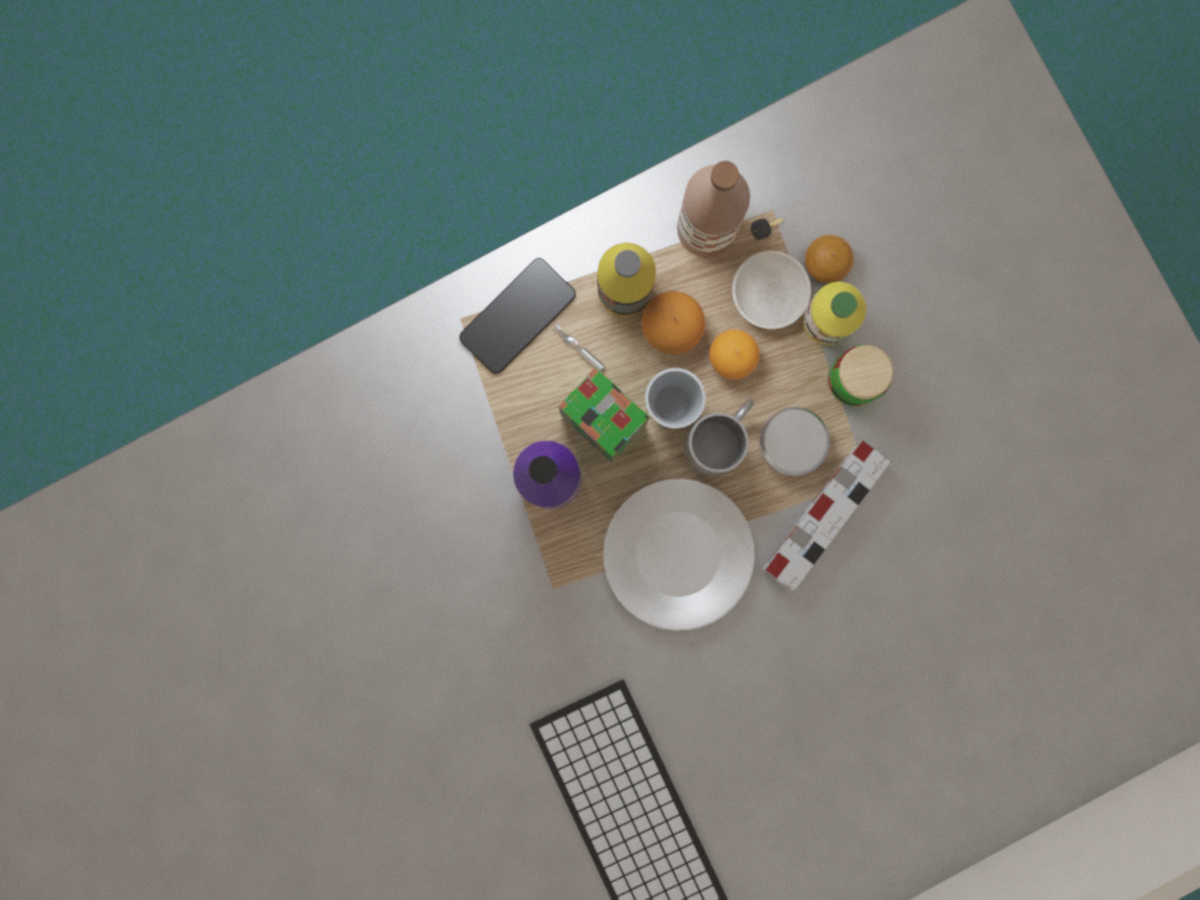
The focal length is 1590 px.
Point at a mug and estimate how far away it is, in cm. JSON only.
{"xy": [718, 442], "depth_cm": 199.2}
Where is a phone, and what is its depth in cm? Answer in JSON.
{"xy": [517, 315], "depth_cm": 199.6}
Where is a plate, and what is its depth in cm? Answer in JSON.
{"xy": [678, 554], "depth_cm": 198.5}
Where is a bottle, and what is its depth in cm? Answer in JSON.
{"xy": [834, 313], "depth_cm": 187.5}
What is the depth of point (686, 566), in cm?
198.4
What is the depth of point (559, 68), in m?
2.819
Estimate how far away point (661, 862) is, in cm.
195.2
